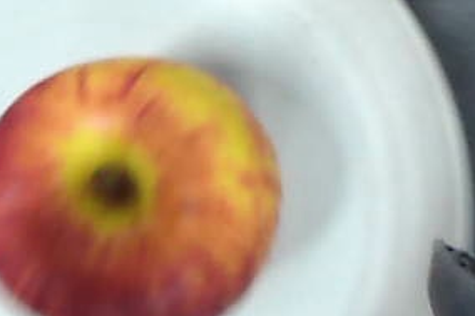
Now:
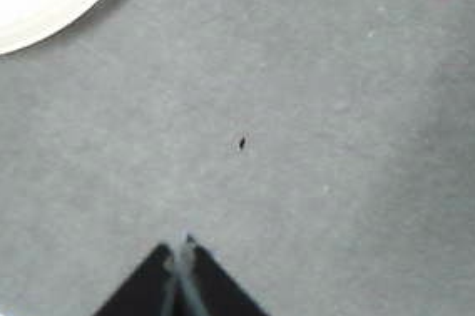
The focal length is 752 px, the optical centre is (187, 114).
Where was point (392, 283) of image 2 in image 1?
out of view
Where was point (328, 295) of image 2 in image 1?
out of view
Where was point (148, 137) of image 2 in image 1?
out of view
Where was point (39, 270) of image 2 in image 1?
out of view
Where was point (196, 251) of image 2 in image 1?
on the gripper
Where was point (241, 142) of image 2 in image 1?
out of view
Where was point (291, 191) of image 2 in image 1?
out of view
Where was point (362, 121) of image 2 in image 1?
out of view
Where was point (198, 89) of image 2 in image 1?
out of view
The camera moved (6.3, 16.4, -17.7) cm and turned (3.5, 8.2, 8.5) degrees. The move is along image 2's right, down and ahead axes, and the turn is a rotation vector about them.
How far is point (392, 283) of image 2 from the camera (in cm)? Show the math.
In image 1: out of view, so can't triangulate
Depth by eye ≈ 36.8 cm
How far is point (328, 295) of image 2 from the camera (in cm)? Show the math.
In image 1: out of view, so can't triangulate
Depth by eye ≈ 36.6 cm
